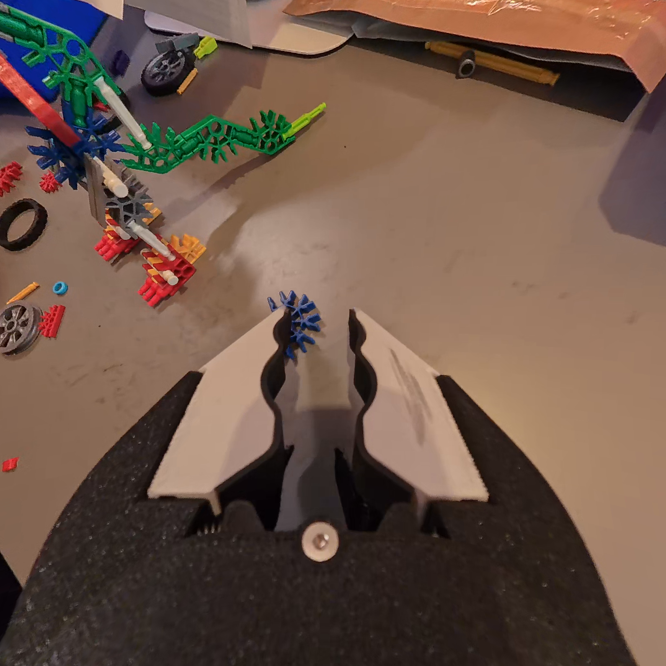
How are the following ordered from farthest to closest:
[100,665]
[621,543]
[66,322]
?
[66,322] > [621,543] > [100,665]

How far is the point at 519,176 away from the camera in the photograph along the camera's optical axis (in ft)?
0.572

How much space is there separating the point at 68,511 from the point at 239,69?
31.2 centimetres

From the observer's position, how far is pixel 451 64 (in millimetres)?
209

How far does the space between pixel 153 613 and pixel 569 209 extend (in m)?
0.214

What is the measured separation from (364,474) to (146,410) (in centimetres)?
15.2

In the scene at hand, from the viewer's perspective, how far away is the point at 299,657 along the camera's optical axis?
38 mm

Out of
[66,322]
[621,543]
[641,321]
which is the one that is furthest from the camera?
[66,322]

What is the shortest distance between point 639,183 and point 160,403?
230 millimetres

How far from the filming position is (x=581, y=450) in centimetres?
12.9

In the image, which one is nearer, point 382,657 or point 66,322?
point 382,657

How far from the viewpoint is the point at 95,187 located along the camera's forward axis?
136 millimetres

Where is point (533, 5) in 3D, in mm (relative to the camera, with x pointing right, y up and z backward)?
(107, 176, -178)

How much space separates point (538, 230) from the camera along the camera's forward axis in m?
0.162

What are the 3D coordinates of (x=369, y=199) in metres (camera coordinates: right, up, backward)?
(0.021, 0.079, -0.189)

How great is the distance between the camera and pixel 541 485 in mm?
65

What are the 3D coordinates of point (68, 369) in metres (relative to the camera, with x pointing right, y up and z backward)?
(-0.171, -0.024, -0.192)

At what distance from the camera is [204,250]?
20.1 cm

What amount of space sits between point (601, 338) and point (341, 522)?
142mm

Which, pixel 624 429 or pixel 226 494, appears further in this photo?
pixel 624 429

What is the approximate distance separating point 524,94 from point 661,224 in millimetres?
105

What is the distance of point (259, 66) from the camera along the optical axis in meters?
0.248

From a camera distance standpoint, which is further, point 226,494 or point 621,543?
point 621,543
